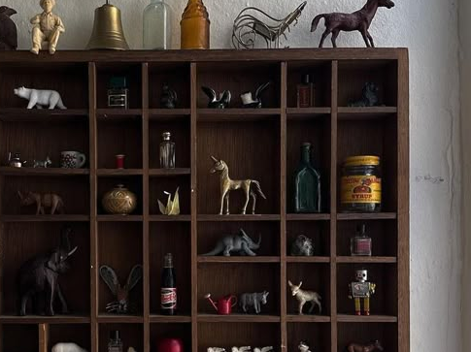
Tell me the distance between the camera and the green glass bottle located at (306,184). Roughly is fine.
From where the picture was taken, the green glass bottle located at (306,184) is about 81 centimeters away.
Say the depth of the wire horse sculpture located at (261,27). Roughly is fine.
From the lens, the wire horse sculpture located at (261,27) is about 80 centimeters away.
Please report the distance between the lens and the dark brown horse figurine located at (353,19). Roughly is fine.
The dark brown horse figurine located at (353,19) lies at roughly 79 centimeters from the camera.
How far is the miniature soda bottle located at (194,20) from me, looking through this camera? Roughly is fine.
Along the camera's viewing axis, the miniature soda bottle located at (194,20) is 79 centimeters out.
What's the depth to the spot at pixel (227,87)? Roughly is fine.
The camera sees the spot at pixel (227,87) at a depth of 84 centimeters.
